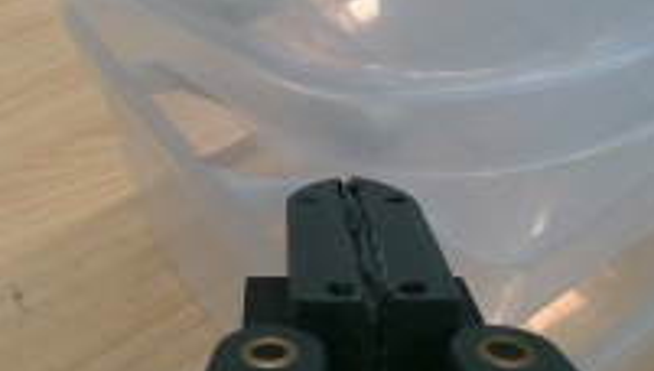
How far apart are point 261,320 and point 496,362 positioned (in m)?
0.03

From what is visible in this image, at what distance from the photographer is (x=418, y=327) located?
3.17 inches

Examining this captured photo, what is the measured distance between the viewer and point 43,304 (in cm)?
25.7

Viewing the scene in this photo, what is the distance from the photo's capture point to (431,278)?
85 mm

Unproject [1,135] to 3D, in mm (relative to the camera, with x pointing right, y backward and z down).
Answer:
(-152, -318, -24)

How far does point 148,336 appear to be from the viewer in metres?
0.25

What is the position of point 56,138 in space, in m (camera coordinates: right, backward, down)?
(-0.125, -0.317, -0.022)

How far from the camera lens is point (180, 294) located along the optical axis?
10.27 inches

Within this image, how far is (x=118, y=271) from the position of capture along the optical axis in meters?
0.27

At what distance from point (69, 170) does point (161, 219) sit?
0.06 metres

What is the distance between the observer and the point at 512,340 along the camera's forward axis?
7.6cm

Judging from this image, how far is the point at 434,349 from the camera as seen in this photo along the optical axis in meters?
0.08

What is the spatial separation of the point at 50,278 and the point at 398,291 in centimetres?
21.7

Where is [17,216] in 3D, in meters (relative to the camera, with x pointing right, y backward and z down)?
(-0.130, -0.285, 0.013)

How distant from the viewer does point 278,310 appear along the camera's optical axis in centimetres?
9.0

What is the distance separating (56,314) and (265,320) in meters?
0.19
